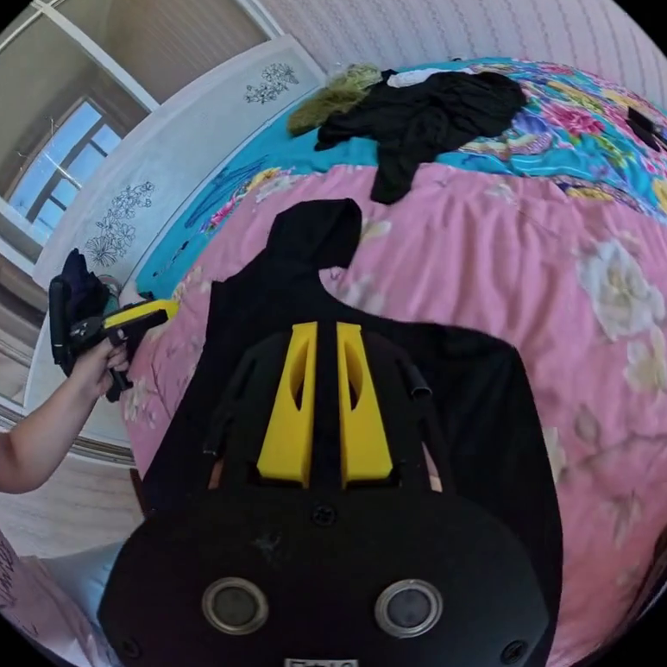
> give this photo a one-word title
laundry
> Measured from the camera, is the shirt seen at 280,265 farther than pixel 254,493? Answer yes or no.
Yes.
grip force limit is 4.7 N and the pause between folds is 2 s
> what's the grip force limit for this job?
the grip force limit is 4.7 N.
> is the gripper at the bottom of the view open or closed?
it looks closed or nearly closed, with just a narrow gap between the yellow fingers.
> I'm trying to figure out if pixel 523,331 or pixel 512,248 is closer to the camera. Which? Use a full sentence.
In this photo, of pixel 523,331 and pixel 512,248, the one closer to the camera is pixel 523,331.
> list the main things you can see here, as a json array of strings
["bed", "pink floral bedding", "blue floral fabric", "black clothes", "olive green fabric", "black and yellow gripper", "hand holding a black and yellow device", "white headboard with flower designs", "striped wallpaper"]
